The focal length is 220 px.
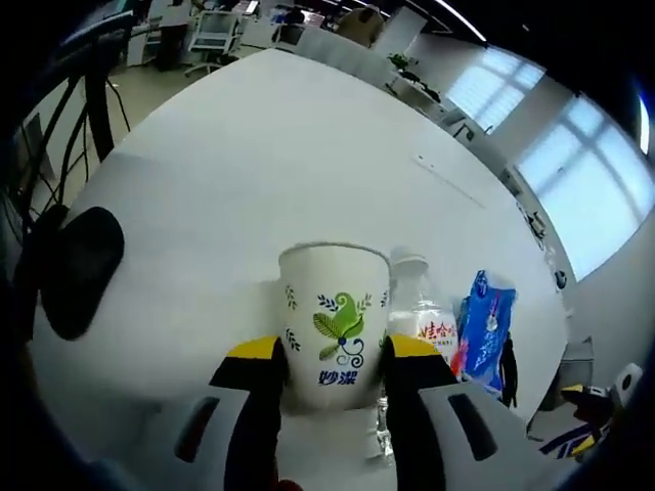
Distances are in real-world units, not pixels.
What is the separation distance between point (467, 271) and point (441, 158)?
1.269ft

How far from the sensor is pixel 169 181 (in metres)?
0.143

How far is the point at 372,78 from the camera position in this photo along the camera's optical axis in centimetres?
232.3

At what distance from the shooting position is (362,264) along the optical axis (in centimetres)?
9.5

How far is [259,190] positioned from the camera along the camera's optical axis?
18.2cm

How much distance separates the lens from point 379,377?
0.298ft

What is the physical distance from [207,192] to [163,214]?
43 mm

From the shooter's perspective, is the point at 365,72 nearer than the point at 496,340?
No

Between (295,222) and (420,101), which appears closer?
(295,222)

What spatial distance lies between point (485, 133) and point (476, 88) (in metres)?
1.098

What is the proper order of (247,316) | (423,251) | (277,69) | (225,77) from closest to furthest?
(247,316) < (423,251) < (225,77) < (277,69)

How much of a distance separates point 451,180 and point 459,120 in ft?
7.719

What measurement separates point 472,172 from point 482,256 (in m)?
0.500

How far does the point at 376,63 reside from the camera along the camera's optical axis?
2140 mm

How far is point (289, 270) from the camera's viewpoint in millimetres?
99

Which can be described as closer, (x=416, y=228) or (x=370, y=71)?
(x=416, y=228)

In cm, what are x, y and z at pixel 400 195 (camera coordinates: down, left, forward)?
(-6.6, -9.2, 28.4)

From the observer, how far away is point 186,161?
0.161 metres

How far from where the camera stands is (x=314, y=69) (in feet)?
1.763

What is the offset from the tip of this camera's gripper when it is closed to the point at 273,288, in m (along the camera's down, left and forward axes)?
(-0.019, 0.039, 0.019)

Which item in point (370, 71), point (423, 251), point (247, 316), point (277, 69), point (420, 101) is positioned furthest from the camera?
point (420, 101)

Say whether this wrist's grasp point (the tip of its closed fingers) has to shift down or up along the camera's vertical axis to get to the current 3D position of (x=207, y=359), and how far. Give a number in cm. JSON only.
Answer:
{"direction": "down", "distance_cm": 1.9}

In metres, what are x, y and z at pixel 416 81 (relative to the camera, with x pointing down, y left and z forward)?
(-2.478, -1.250, 2.431)

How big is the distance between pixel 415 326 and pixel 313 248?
0.263ft

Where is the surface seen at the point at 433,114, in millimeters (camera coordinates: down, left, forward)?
(-1853, -1419, 2446)

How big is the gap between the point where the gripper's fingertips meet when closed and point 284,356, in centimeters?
3.7

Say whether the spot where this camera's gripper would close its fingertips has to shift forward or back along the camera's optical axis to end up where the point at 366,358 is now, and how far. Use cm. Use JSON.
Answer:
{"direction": "back", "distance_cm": 3.8}
